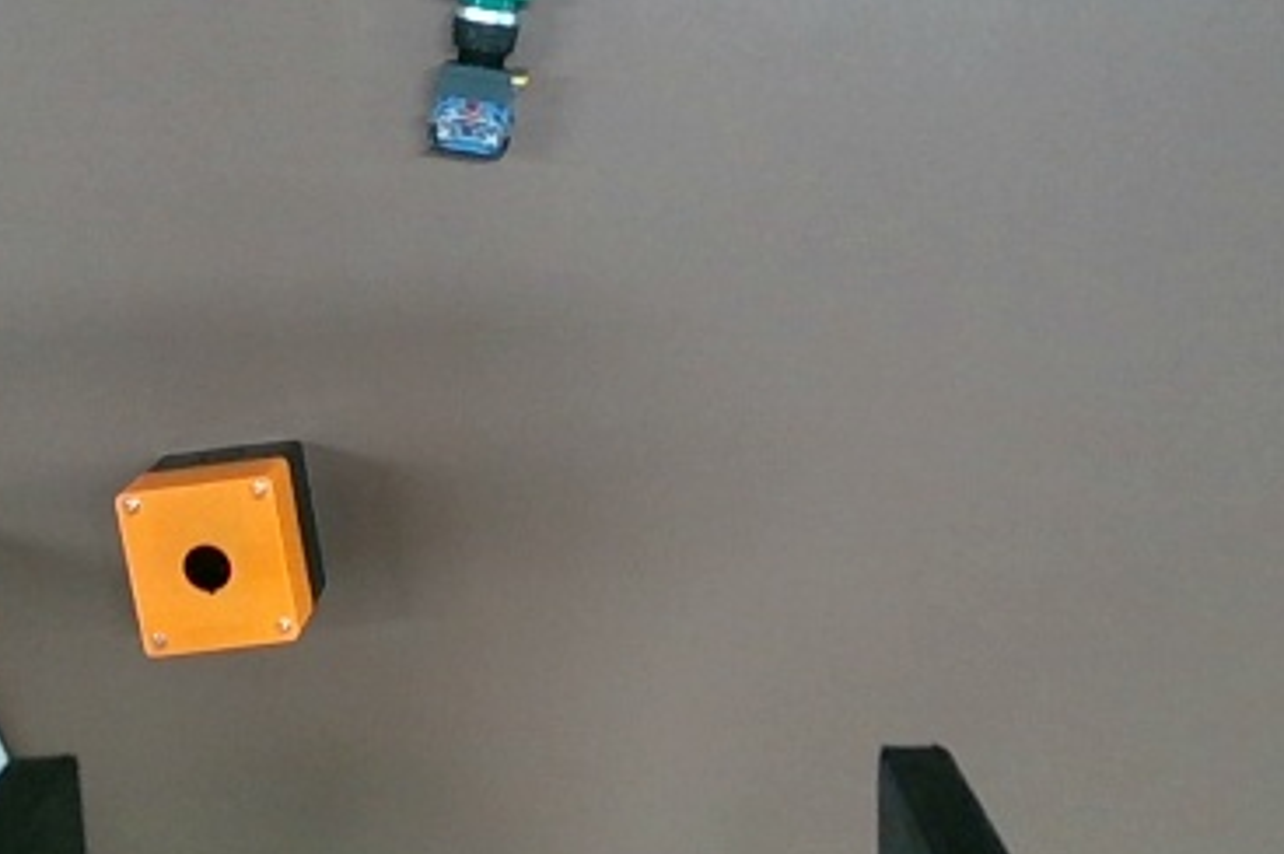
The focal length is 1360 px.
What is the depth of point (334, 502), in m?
0.665
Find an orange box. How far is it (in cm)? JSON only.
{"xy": [218, 523], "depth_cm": 60.2}
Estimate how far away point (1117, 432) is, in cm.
64.9
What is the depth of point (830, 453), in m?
0.655
